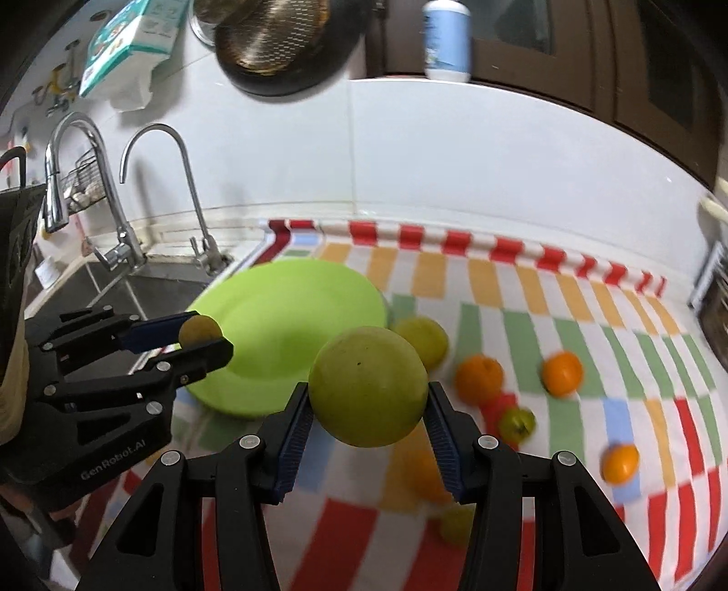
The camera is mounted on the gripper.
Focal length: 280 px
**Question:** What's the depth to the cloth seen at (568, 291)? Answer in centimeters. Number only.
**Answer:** 32.1

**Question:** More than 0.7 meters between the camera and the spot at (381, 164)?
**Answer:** no

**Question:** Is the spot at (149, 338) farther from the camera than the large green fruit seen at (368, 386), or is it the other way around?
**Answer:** spot at (149, 338)

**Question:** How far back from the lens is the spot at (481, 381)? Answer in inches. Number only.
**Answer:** 7.6

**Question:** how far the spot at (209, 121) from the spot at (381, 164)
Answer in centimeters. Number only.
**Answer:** 30.8

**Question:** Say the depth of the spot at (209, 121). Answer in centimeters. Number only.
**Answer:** 33.1

